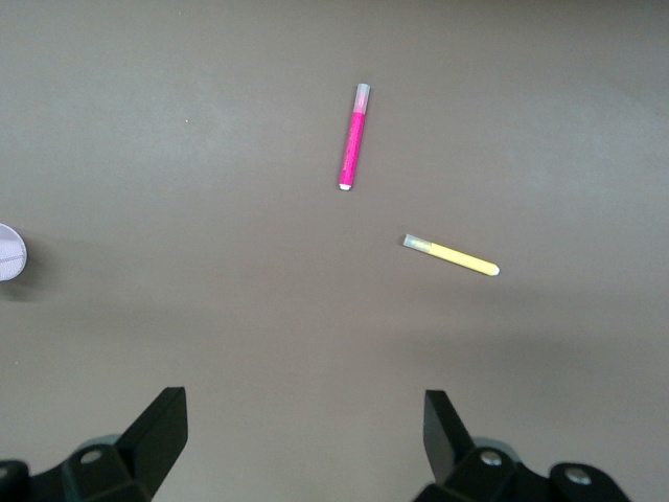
Suppose a toss meant for the magenta-pink pen at x=356, y=128 hit the yellow pen at x=475, y=264 instead. Did it go wide to the left or right of the target, as seen by the camera?
Options: right | left
right
Slicing the image top to bottom at a point between the yellow pen at x=475, y=264 and the magenta-pink pen at x=356, y=128, would the yellow pen at x=475, y=264 be in the left or right half?
Options: right | left
right
